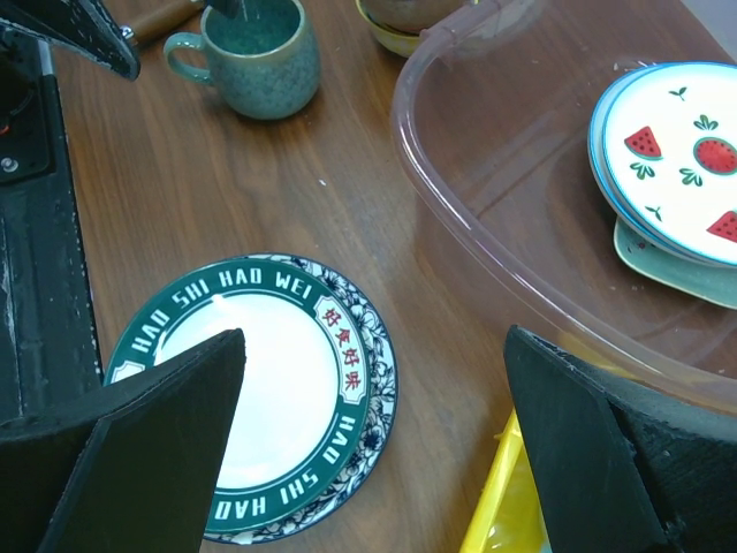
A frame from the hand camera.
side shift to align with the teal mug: 97 mm to the left
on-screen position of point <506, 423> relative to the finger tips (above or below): below
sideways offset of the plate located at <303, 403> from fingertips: 55 mm to the left
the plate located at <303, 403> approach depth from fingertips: 69 mm
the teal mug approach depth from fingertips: 311 mm
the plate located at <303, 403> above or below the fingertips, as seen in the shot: below
